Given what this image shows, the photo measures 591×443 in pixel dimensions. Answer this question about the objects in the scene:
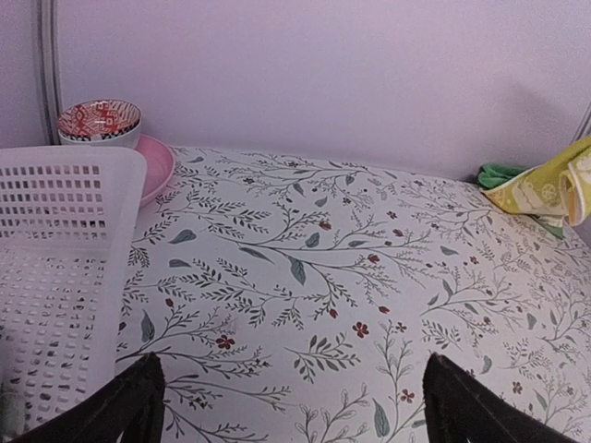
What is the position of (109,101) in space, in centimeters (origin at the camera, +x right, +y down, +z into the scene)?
(-27.2, -17.1, 39.1)

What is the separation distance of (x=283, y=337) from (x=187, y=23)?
430 millimetres

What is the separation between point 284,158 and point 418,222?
0.237 metres

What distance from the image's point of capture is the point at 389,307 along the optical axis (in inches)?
12.31

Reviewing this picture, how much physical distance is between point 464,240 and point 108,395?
0.488m

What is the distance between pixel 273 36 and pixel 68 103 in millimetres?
357

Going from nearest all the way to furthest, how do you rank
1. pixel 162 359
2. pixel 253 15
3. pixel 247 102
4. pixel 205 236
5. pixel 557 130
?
pixel 162 359
pixel 205 236
pixel 253 15
pixel 247 102
pixel 557 130

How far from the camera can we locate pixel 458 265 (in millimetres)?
389

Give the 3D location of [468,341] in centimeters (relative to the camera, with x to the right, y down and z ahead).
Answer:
(19.3, 13.6, 29.2)

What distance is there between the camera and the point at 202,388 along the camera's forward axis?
0.213 metres

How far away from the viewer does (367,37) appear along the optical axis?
431 mm

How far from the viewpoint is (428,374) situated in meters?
0.091

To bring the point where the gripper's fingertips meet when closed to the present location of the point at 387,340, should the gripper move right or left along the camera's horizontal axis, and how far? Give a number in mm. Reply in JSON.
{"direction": "right", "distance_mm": 91}

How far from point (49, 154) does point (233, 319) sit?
0.763 feet

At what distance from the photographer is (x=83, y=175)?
0.809 feet

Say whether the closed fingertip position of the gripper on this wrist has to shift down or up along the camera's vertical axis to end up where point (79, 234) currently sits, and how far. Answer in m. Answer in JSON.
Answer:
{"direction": "up", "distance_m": 0.034}

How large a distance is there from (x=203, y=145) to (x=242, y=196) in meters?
0.163

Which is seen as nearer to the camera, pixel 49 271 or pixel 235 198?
pixel 49 271

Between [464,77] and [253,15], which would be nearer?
[253,15]

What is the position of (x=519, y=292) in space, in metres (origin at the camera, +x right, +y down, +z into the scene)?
(0.330, 0.109, 0.369)

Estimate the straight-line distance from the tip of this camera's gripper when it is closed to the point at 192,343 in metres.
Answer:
0.177

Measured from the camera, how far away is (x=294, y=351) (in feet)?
0.837

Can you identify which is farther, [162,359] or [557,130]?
[557,130]

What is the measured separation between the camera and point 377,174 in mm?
535

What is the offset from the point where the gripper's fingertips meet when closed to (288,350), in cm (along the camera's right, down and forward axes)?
(-0.4, 6.3, 16.1)

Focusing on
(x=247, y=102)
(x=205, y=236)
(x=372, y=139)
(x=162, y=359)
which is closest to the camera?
(x=162, y=359)

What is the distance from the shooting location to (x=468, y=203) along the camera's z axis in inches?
21.13
